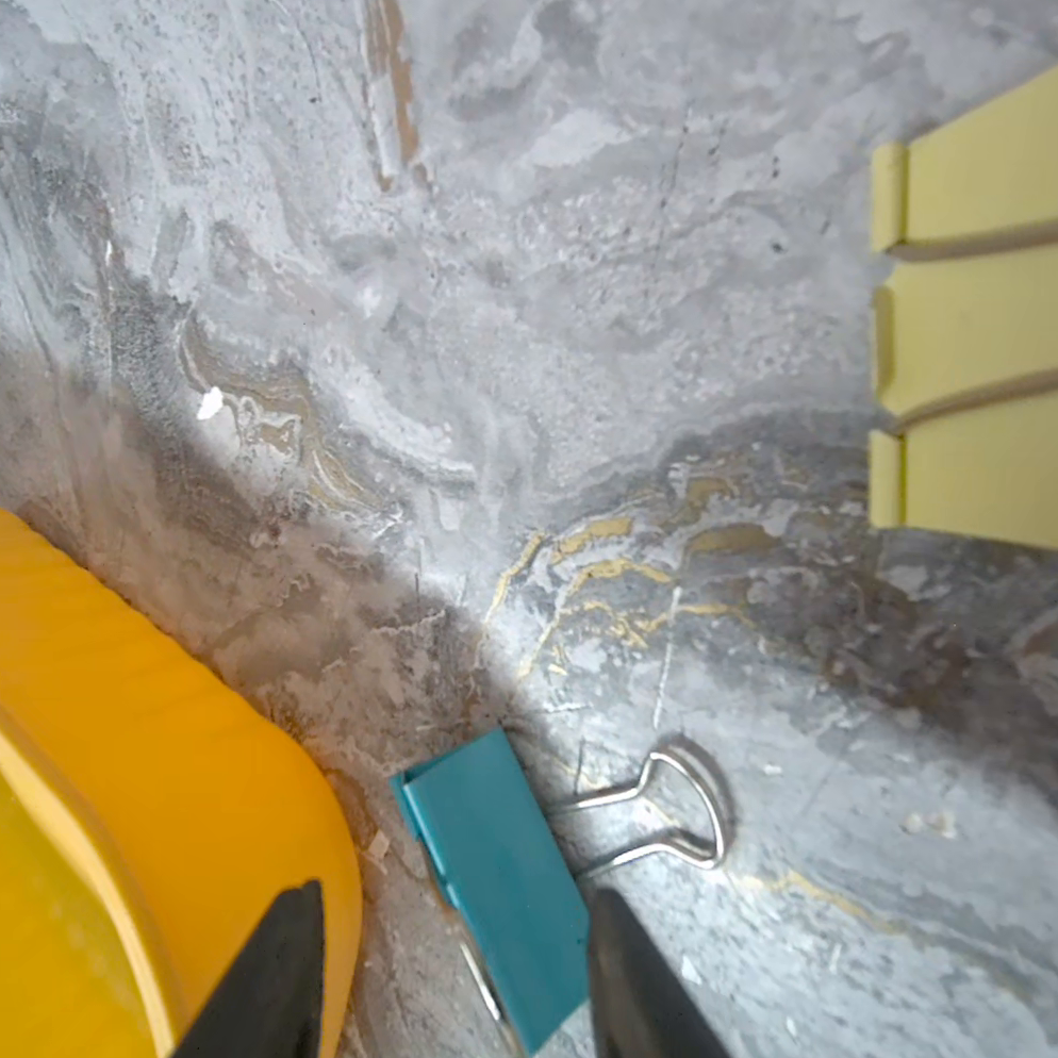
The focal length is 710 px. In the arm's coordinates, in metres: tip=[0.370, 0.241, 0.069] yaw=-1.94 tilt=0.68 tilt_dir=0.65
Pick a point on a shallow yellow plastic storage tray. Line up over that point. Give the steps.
Shallow yellow plastic storage tray: at (165, 808)
Spot straight below the gripper: (620, 761)
Error right in the picture ~ -0.083 m
Error up in the picture ~ -0.015 m
Picture right, in the arm's axes = (cos(yaw), sin(yaw)) = (cos(-1.94), sin(-1.94)) = (-0.361, -0.933)
Picture up, in the arm's axes = (-sin(yaw), cos(yaw)) = (0.933, -0.361)
Move = error right * picture right + error up * picture up = -0.083 * (-0.361, -0.933) + (-0.015) * (0.933, -0.361) = (0.016, 0.083) m
Goal = tip + move = (0.370, 0.241) + (0.016, 0.083) = (0.386, 0.324) m
Distance to move = sqrt(0.016**2 + 0.083**2) = 0.085 m
Lined up before moving (within 0.02 m)? 0.085 >= 0.02, so no
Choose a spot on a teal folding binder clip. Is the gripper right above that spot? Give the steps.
Teal folding binder clip: at (463, 795)
Spot straight below the gripper: (620, 761)
Error right in the picture ~ -0.026 m
Error up in the picture ~ -0.008 m
Picture right, in the arm's axes = (cos(yaw), sin(yaw)) = (cos(-1.94), sin(-1.94)) = (-0.361, -0.933)
Picture up, in the arm's axes = (-sin(yaw), cos(yaw)) = (0.933, -0.361)
Move = error right * picture right + error up * picture up = -0.026 * (-0.361, -0.933) + (-0.008) * (0.933, -0.361) = (0.002, 0.027) m
Goal = tip + move = (0.370, 0.241) + (0.002, 0.027) = (0.372, 0.268) m
Distance to move = sqrt(0.002**2 + 0.027**2) = 0.027 m
Lined up (within 0.02 m)? 0.027 >= 0.02, so no
